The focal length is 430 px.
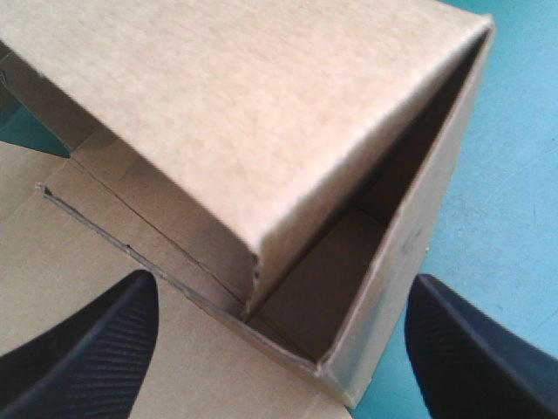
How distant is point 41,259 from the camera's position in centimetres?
32.3

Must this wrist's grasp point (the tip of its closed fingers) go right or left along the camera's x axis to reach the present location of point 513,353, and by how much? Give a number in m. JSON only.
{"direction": "right", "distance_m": 0.042}

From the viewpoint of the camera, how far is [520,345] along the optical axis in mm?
84

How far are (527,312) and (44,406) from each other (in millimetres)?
259

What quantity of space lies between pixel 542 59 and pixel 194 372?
32.3 cm

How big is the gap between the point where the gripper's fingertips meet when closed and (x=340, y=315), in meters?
0.158

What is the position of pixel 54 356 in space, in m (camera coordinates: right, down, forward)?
(-0.039, 0.029, 0.076)

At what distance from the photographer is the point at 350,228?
289mm

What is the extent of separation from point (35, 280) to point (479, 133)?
0.334 m

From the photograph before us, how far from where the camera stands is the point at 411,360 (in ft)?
0.386

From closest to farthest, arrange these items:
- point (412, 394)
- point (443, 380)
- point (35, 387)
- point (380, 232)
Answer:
point (35, 387) → point (443, 380) → point (412, 394) → point (380, 232)

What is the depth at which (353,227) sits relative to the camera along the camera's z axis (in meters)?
0.289

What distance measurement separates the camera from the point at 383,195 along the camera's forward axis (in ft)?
0.795

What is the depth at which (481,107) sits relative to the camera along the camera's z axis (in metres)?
0.308

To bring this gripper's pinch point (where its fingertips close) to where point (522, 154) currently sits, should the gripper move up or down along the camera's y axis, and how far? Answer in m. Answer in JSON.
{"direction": "up", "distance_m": 0.056}

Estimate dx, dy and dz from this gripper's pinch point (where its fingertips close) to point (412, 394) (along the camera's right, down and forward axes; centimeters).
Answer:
(7.4, 8.3, 12.1)

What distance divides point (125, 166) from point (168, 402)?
0.177 meters

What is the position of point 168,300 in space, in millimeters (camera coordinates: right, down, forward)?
(-74, 76, 293)

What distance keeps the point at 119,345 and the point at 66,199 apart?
0.280m

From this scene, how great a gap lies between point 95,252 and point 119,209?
3.6 centimetres

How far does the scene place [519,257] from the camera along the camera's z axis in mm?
263

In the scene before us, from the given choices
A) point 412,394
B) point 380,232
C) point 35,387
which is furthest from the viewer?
point 380,232

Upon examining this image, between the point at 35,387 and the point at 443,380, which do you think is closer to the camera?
the point at 35,387

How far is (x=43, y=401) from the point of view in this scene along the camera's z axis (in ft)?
0.215

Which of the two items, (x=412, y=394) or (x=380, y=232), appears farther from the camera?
(x=380, y=232)

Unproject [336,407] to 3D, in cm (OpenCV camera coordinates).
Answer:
(3.3, 12.4, 24.8)
